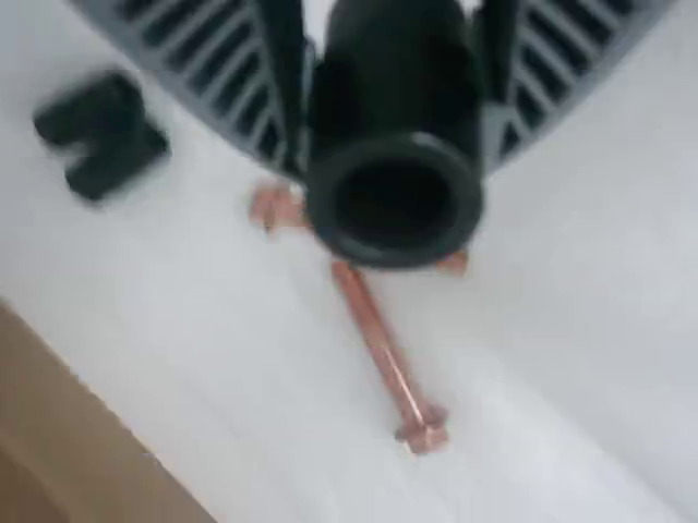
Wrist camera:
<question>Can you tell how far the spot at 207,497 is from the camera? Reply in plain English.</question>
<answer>The camera is separated from the spot at 207,497 by 11.0 in.</answer>
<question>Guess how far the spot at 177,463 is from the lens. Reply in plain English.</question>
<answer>The camera is separated from the spot at 177,463 by 11.2 in.</answer>
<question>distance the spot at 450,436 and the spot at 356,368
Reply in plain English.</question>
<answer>The straight-line distance between the spot at 450,436 and the spot at 356,368 is 2.6 in.</answer>
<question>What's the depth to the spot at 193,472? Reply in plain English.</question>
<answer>From where the picture was taken, the spot at 193,472 is about 11.1 in away.</answer>
